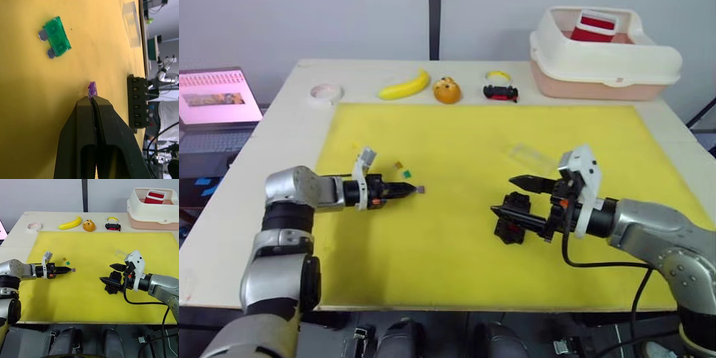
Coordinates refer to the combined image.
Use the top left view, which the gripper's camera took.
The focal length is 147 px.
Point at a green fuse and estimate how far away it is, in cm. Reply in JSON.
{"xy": [55, 37], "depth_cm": 8.0}
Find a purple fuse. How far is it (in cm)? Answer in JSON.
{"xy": [92, 90], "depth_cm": 11.2}
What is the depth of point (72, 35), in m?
0.101
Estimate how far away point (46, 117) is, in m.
0.073
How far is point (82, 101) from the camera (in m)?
0.089
